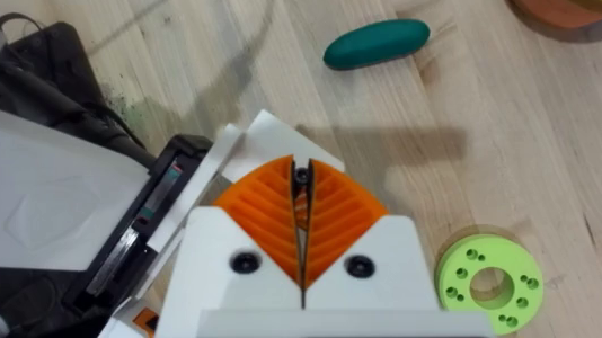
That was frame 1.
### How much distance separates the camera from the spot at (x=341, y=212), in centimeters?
Approximately 14.3 cm.

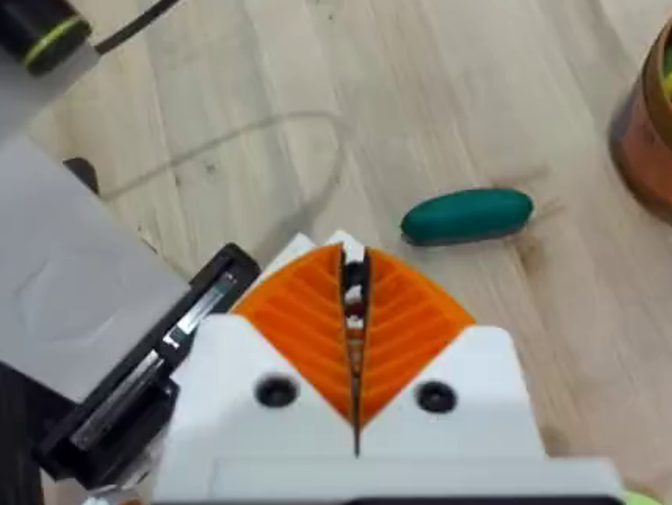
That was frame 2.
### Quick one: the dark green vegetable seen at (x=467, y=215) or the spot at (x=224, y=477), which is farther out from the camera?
The dark green vegetable seen at (x=467, y=215), it's more distant.

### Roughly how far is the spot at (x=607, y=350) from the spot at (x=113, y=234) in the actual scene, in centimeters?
Estimated: 33.8 cm.

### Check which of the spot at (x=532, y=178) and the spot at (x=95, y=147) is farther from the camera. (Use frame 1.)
The spot at (x=532, y=178) is more distant.

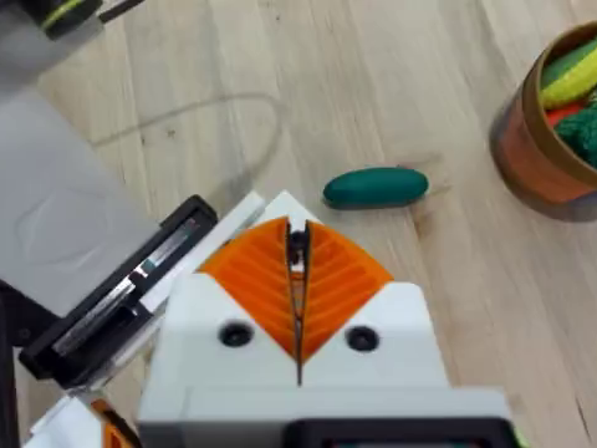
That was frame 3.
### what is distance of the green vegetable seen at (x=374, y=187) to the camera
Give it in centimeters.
It's roughly 39.5 cm from the lens.

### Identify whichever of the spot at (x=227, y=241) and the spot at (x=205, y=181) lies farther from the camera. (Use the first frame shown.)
The spot at (x=205, y=181) is farther.

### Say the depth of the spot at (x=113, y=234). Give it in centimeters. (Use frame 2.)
Roughly 18.6 cm.

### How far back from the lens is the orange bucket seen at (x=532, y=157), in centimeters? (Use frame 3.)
The orange bucket seen at (x=532, y=157) sits about 37.3 cm away.

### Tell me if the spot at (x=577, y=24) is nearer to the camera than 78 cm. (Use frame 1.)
yes

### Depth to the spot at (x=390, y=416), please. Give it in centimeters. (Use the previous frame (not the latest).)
Estimated at 11.3 cm.

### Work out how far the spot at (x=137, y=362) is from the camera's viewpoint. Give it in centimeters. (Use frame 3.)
The spot at (x=137, y=362) sits about 38.3 cm away.

